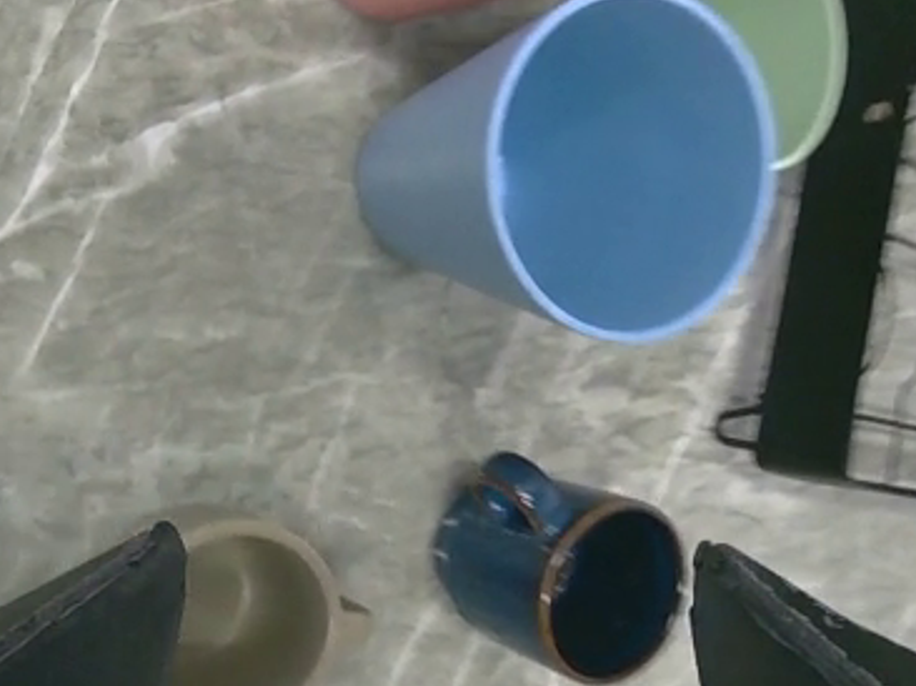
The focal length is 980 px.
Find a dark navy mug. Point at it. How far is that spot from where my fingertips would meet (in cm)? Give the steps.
Where the fingertips would meet: at (435, 559), depth ≈ 14.9 cm
Dark navy mug: at (586, 597), depth ≈ 36.8 cm
Forward = object depth − fingertip depth = 36.8 − 14.9 = 21.9 cm
Right of the fingertips ≈ 4.8 cm
Down from the fingertips ≈ 4.0 cm
Straight-line distance = √(forward² + right² + down²) = √(21.9² + 4.8² + 4.0²) = 22.8 cm
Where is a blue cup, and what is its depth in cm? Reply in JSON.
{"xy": [581, 174], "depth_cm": 30.1}
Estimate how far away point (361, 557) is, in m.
0.365
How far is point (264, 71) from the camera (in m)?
0.322
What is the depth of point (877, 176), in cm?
39.4
